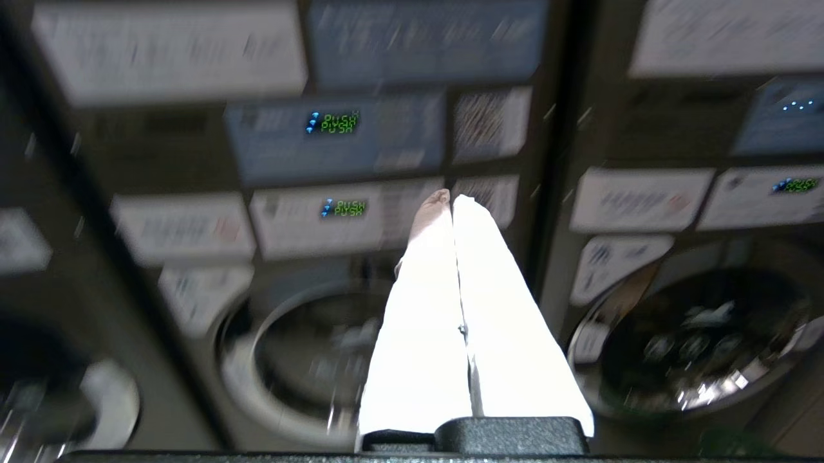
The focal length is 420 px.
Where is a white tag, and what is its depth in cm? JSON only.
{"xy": [150, 52], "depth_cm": 47.3}
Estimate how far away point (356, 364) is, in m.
0.86
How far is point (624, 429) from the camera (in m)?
1.06
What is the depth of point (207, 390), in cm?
86.7
